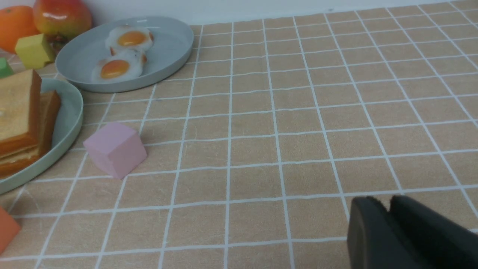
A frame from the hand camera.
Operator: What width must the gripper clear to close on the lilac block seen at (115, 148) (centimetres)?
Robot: 5.1
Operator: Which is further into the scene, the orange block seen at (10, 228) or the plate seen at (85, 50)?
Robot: plate
